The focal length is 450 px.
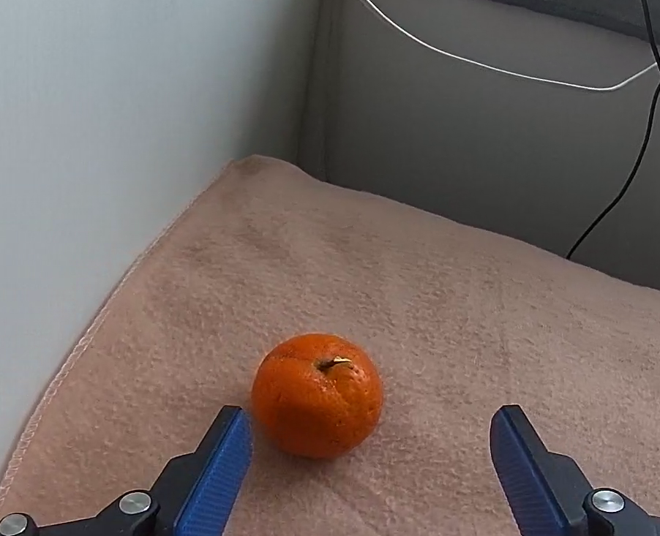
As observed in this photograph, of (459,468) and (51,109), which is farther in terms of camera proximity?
(459,468)

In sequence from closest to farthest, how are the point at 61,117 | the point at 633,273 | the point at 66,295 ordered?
the point at 61,117, the point at 66,295, the point at 633,273

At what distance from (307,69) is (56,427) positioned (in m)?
0.311

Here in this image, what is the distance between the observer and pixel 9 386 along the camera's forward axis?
10.9cm

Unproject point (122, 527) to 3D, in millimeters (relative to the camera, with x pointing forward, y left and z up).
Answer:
(66, 39, -46)

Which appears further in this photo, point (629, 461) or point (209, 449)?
point (629, 461)

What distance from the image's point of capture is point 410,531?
4.80 inches

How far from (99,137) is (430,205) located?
0.312 meters

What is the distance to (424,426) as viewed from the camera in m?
0.150

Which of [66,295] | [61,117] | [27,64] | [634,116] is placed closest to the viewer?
[27,64]

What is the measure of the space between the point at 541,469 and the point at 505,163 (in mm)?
316

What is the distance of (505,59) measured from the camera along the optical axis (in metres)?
0.296

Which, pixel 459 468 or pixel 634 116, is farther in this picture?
pixel 634 116

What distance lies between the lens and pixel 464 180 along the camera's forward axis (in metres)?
0.369

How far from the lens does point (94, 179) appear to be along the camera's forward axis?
0.133 metres

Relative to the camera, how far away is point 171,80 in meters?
0.159

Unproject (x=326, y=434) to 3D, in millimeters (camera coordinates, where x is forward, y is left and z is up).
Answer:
(125, 2, -48)

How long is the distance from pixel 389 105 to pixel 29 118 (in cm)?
30.2

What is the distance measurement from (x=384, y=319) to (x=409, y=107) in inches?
8.97

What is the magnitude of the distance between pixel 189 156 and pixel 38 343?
109 mm

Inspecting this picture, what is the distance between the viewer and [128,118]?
140 millimetres

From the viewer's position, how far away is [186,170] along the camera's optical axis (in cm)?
20.0

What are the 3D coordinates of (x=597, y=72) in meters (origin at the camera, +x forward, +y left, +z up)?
(0.274, -0.197, 0.153)
